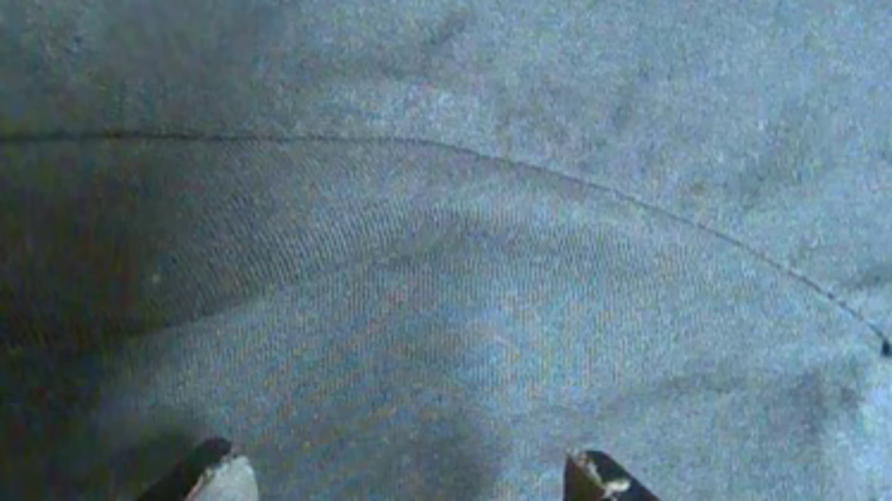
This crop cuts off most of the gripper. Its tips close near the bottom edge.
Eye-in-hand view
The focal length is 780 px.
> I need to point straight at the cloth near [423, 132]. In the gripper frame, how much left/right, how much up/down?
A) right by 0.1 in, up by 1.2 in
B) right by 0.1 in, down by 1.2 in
A
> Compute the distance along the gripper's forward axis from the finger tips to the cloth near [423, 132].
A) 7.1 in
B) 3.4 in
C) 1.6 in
C
